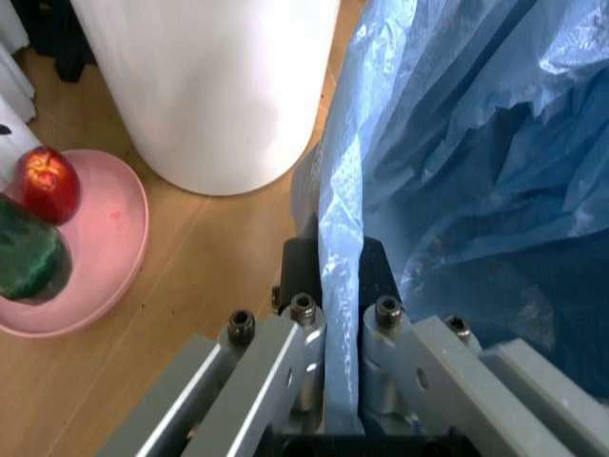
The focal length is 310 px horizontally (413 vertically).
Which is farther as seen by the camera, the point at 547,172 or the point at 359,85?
the point at 547,172

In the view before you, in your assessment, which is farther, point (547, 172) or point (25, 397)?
point (25, 397)

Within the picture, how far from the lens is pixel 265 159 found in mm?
468

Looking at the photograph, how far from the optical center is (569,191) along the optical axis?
0.592 ft

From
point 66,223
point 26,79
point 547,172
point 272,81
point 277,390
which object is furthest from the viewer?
point 26,79

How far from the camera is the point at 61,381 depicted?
1.238ft

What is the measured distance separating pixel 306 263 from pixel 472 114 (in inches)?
4.93

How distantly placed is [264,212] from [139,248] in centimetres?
18.6

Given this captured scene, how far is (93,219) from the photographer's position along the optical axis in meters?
0.451

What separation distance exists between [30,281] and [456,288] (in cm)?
46.9

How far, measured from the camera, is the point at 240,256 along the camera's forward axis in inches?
18.41

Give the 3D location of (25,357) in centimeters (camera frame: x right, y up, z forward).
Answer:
(-34.4, -12.0, 38.1)

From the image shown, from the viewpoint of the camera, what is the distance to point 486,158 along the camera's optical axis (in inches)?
7.80

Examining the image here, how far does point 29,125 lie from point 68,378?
12.90 inches

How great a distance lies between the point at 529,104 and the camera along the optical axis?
0.165m

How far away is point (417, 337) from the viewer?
0.252 feet

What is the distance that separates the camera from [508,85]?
0.509 feet

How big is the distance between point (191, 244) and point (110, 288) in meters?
0.113

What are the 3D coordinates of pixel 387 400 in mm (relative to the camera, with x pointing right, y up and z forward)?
(26, -38, 92)

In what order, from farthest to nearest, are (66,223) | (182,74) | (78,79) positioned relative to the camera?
1. (78,79)
2. (66,223)
3. (182,74)

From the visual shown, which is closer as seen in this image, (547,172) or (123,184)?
(547,172)

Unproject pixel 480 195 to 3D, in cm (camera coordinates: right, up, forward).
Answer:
(12.4, 1.8, 21.3)

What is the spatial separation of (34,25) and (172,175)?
34.5 cm
